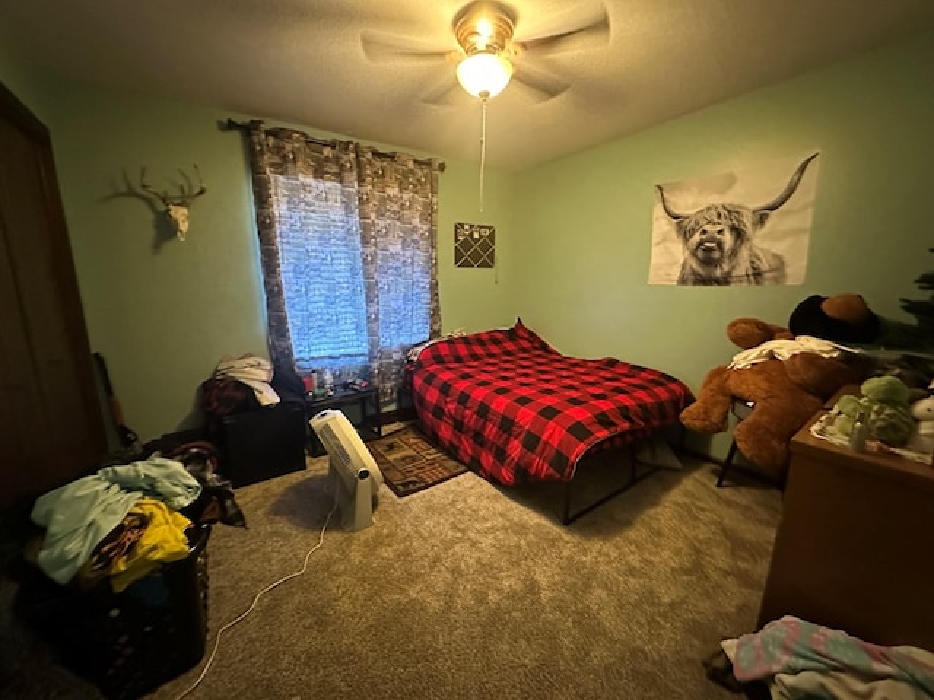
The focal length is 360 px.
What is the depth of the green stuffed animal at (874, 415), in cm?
109.8
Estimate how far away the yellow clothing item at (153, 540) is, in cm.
112.1
